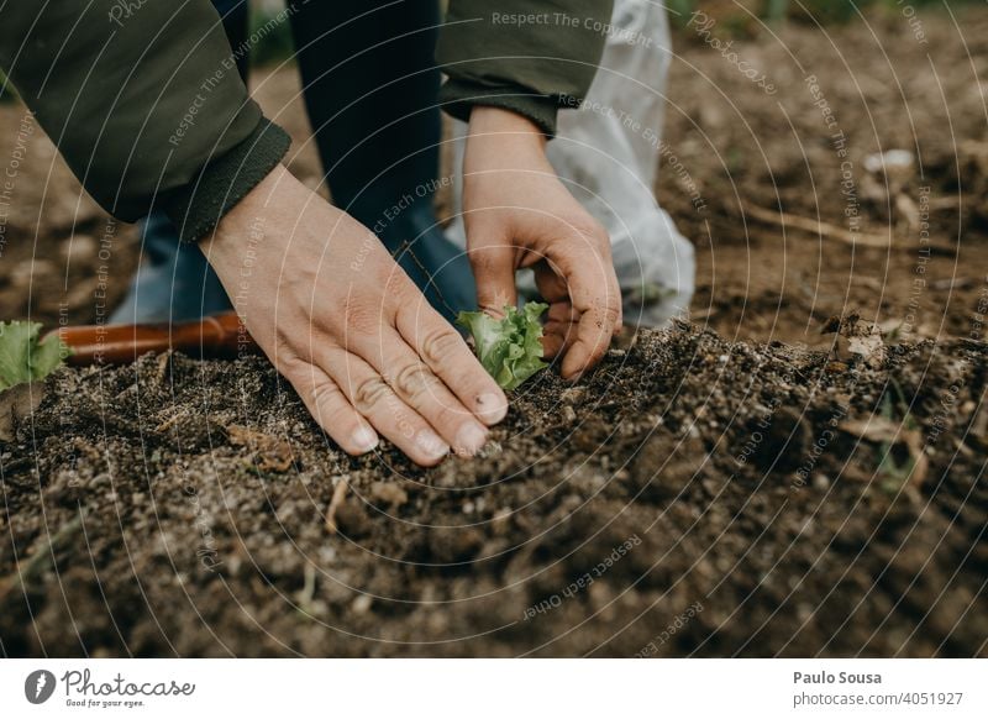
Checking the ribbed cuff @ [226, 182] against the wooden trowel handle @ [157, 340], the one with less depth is the ribbed cuff.
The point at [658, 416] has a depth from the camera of 19 inches.
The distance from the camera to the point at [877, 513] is 17 inches.
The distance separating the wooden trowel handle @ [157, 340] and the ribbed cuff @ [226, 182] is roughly 6 inches.
